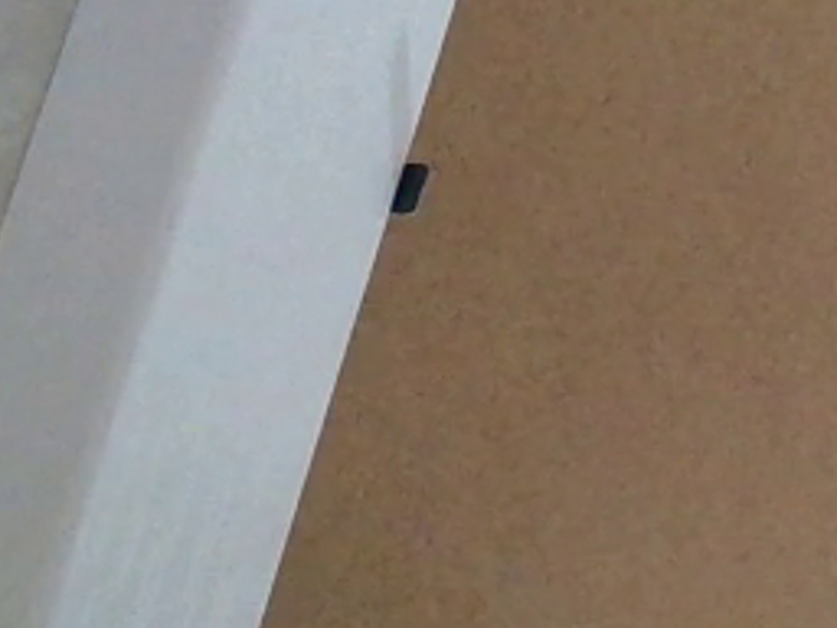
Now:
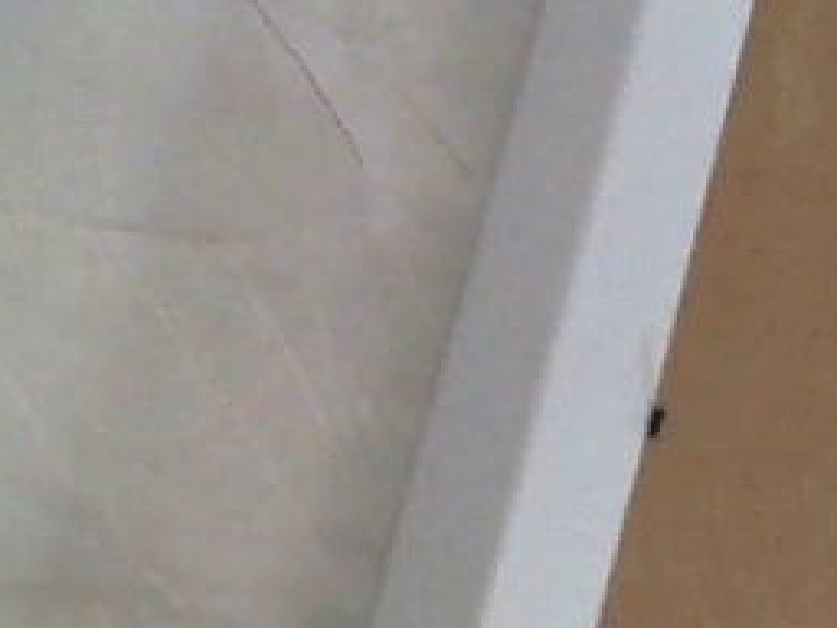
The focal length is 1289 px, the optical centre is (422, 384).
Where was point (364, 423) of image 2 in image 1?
out of view
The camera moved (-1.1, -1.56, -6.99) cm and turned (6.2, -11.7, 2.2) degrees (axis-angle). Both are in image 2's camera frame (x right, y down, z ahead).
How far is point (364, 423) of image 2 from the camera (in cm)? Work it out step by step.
Same point in image 1: out of view, so can't triangulate
Estimated depth: about 17.4 cm
